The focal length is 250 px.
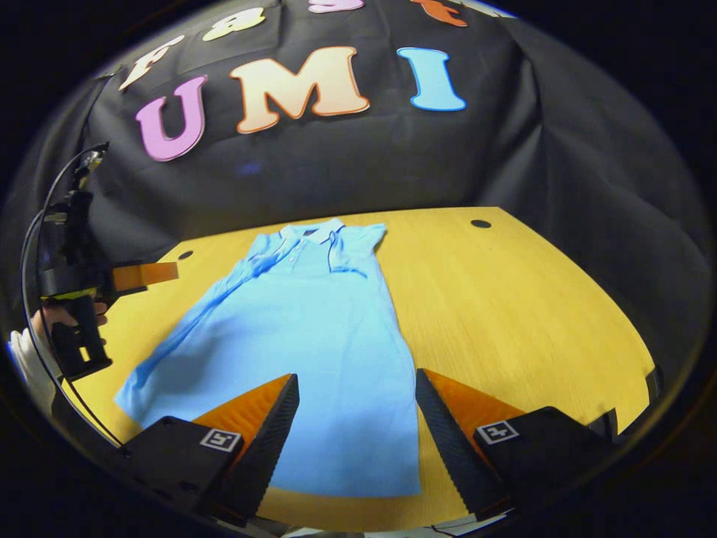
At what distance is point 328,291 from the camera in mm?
379

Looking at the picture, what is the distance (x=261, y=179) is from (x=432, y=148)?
496 millimetres

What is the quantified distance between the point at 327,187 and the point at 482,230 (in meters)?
0.431

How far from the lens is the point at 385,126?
1.772 ft

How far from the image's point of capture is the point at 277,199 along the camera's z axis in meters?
0.631

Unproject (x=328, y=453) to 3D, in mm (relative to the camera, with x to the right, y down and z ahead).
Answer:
(-28, 198, 160)

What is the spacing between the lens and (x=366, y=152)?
0.580 meters

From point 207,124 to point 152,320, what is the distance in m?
0.584

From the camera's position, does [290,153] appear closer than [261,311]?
No

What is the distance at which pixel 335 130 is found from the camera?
21.02 inches

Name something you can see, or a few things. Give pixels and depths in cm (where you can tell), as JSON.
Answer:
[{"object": "white sleeve", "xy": [26, 359]}, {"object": "light blue polo shirt", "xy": [302, 322], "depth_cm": 32.2}, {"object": "black cable", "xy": [27, 269]}, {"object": "hem", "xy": [339, 486]}, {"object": "yellow wooden table", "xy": [511, 305], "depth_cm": 30.1}]

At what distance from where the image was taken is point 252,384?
9.18 inches

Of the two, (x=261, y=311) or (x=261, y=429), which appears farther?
(x=261, y=311)

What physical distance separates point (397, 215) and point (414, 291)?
0.354m

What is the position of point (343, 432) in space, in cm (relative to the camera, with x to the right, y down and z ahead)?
(-1.4, 18.0, 18.2)

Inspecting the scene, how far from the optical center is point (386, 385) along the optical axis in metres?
0.228

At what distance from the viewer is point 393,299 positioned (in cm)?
34.8

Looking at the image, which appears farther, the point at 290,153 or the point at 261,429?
the point at 290,153
